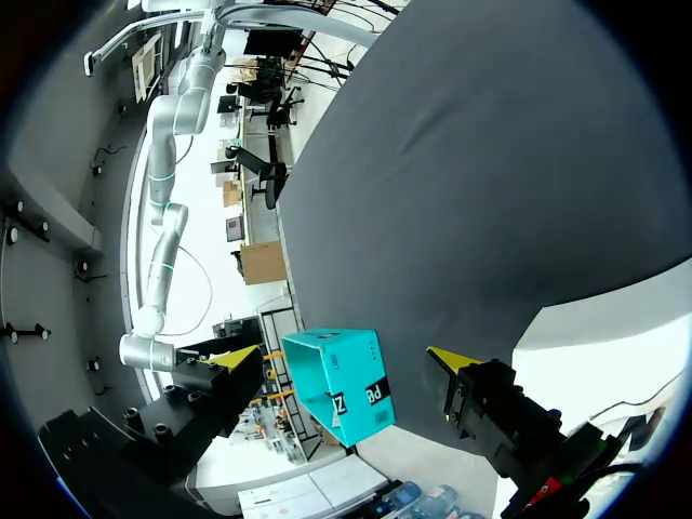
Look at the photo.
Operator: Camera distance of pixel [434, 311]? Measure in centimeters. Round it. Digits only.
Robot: 39
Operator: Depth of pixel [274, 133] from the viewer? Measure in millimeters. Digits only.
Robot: 3771
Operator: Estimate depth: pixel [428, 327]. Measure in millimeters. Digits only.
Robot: 405
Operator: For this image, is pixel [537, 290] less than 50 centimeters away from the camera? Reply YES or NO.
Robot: YES
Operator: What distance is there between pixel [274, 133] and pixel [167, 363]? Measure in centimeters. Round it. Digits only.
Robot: 444
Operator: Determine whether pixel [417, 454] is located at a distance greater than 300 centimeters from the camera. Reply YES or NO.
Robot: NO
